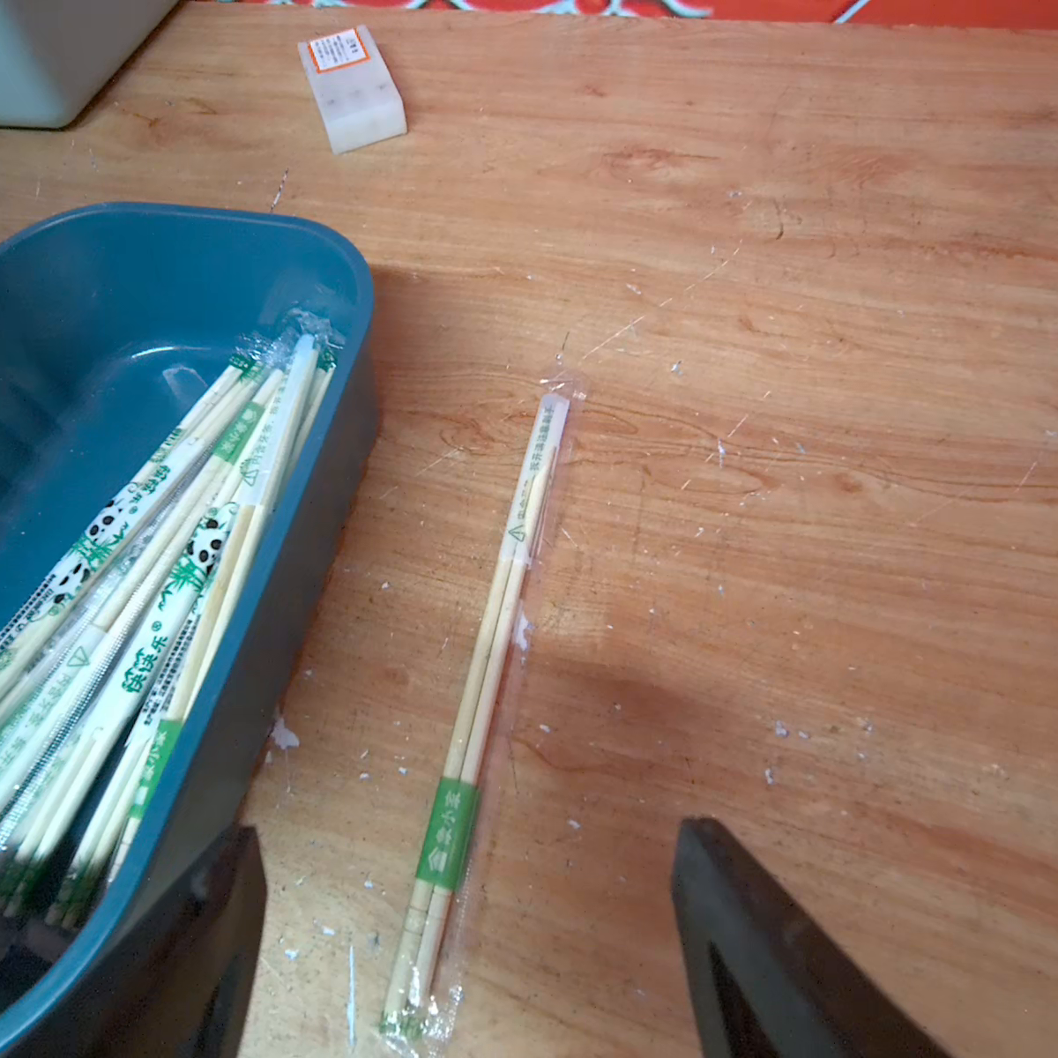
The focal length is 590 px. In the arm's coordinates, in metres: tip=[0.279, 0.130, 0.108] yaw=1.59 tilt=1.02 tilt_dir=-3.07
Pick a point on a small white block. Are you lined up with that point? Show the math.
Small white block: pixel (359, 100)
Spot straight below the gripper: (497, 880)
Gap right in the image ≈ -0.075 m
Gap up in the image ≈ 0.378 m
Image right, in the arm's axes = (cos(yaw), sin(yaw)) = (cos(1.59), sin(1.59)) = (-0.019, 1.000)
Image up, in the arm's axes = (-sin(yaw), cos(yaw)) = (-1.000, -0.019)
Move = gap right × image right + gap up × image up = -0.075 × (-0.019, 1.000) + 0.378 × (-1.000, -0.019) = (-0.377, -0.082) m
Target = tip + move = (0.279, 0.130) + (-0.377, -0.082) = (-0.098, 0.048) m
Distance to move = √((-0.377)² + (-0.082)²) = 0.386 m
Lined up (within 0.02 m)? 0.386 ≥ 0.02, so no
